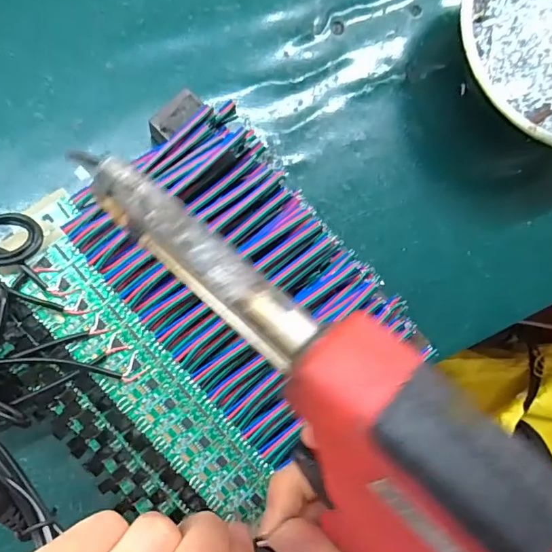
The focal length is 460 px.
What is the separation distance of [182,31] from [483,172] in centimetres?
20.1

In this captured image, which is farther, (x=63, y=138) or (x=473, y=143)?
(x=473, y=143)

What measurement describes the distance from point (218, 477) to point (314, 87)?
0.224 m

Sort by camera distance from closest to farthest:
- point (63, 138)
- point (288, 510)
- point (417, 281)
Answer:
1. point (288, 510)
2. point (63, 138)
3. point (417, 281)

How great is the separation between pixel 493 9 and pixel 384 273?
0.172 m

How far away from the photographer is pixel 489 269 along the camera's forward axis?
0.960ft

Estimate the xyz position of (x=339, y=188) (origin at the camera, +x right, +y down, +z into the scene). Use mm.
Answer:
(36, -50, 281)

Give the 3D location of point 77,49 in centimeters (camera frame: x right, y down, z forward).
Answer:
(-11.1, -12.4, 26.0)

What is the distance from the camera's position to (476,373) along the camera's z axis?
0.914 m

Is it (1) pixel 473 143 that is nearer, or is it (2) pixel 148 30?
(2) pixel 148 30

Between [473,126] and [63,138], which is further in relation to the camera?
[473,126]

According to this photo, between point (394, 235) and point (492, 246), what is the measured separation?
0.064m

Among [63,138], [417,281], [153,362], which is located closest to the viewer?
[153,362]

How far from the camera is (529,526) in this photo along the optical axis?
99mm

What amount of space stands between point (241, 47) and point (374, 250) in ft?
0.462

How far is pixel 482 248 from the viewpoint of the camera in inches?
11.60

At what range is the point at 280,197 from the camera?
236 mm

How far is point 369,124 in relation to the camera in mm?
292

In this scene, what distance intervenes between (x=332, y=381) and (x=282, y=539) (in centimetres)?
8.9

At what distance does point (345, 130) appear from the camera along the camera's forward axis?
288mm

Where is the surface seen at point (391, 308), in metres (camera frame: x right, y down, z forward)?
(0.058, 0.018, 0.241)

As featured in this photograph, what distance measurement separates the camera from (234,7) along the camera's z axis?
283 mm

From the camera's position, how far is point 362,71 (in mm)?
293
